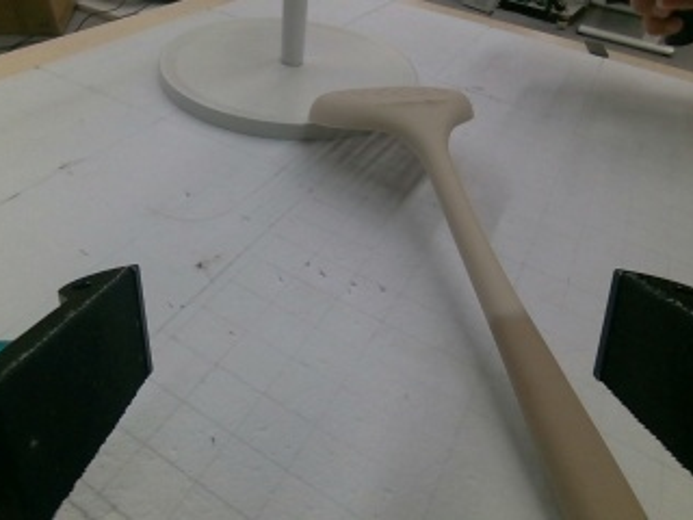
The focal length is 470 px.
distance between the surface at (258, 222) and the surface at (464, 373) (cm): 13.2
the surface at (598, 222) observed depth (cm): 29.6
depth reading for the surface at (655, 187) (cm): 33.5
